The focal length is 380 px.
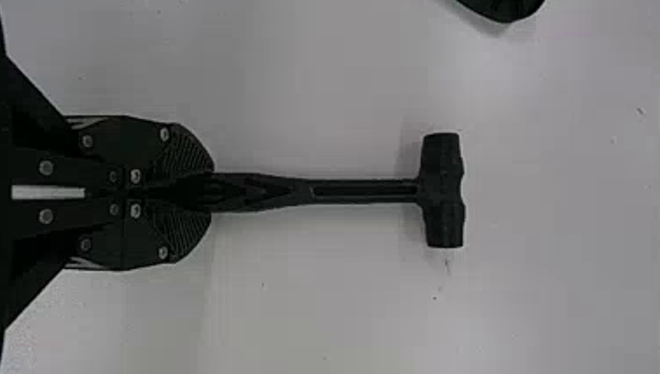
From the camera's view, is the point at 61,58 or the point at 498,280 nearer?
the point at 61,58

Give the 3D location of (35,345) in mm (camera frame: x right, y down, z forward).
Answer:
(-136, 73, 173)

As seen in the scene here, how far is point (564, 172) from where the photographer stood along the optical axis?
290 mm

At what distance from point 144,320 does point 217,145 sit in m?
0.097

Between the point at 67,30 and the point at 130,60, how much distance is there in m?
0.031

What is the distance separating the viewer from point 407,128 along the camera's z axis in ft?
0.815

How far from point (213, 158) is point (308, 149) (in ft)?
0.177

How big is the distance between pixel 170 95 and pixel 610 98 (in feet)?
1.100

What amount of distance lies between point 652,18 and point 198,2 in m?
0.382

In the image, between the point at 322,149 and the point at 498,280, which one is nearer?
the point at 322,149

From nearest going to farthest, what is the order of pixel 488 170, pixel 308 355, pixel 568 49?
pixel 308 355 → pixel 488 170 → pixel 568 49

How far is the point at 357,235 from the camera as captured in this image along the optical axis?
231 millimetres

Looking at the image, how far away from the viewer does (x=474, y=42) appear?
27.2 centimetres

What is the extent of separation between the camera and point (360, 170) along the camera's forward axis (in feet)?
0.771

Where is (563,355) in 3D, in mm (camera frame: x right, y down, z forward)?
(172, 124, 276)

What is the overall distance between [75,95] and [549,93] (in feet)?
1.027

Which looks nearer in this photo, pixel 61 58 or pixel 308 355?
pixel 61 58

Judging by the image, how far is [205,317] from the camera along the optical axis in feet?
0.652

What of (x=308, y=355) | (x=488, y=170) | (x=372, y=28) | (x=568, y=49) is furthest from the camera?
(x=568, y=49)

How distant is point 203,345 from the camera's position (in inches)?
7.78

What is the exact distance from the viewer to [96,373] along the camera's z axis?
0.592 feet

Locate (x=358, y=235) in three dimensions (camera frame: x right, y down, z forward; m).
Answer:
(0.018, 0.029, 0.232)

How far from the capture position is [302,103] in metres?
0.226
